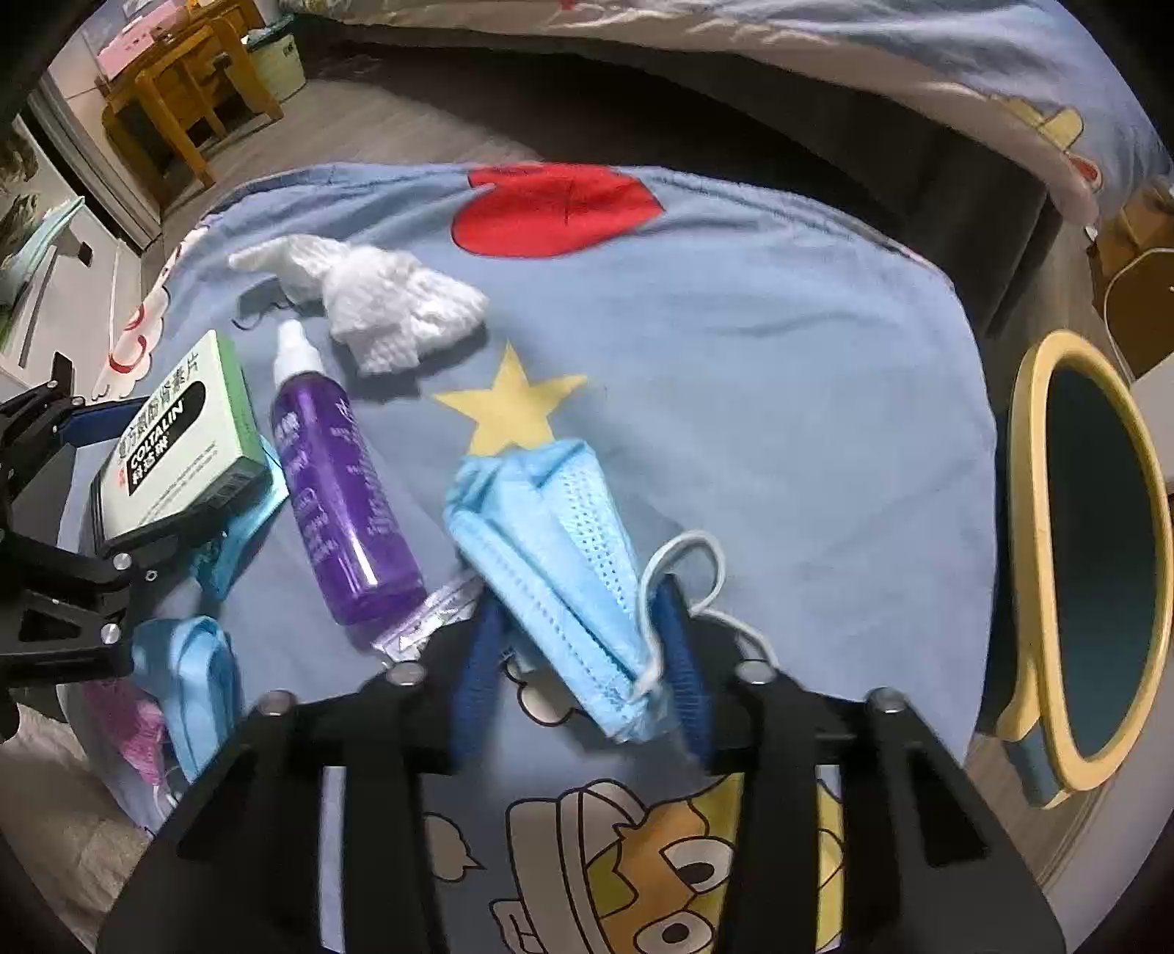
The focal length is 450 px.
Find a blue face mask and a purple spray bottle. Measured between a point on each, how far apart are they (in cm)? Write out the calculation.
Blue face mask: pixel (532, 518), depth ≈ 11.6 cm
Purple spray bottle: pixel (356, 548), depth ≈ 11.8 cm
Difference across the image ≈ 5.3 cm
Depth difference = 11.8 - 11.6 = 0.2 cm
Distance = √(difference across the image² + depth difference²) = √(5.3² + 0.2²) = 5.3 cm
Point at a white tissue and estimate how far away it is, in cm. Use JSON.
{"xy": [393, 310], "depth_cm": 13.9}
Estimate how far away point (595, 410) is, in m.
0.15
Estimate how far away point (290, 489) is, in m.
0.12
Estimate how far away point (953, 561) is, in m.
0.13
